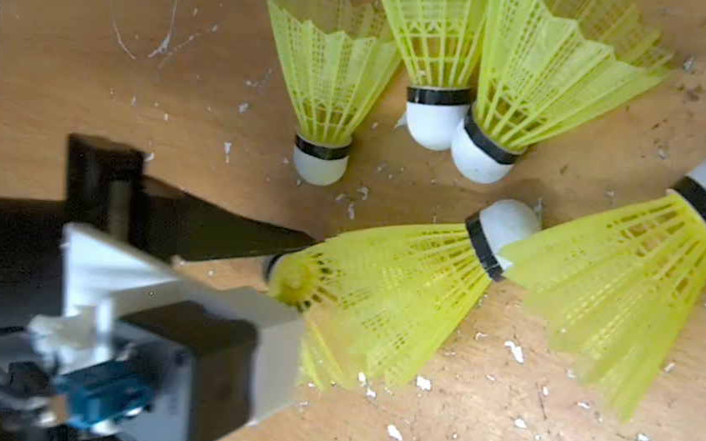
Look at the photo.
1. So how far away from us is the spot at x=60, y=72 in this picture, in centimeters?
50.7
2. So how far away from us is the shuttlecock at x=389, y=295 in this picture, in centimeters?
22.4
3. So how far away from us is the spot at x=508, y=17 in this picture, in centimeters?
16.8
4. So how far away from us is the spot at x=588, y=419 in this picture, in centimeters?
19.2
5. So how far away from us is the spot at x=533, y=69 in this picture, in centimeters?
16.6
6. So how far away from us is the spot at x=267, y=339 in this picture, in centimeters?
16.3
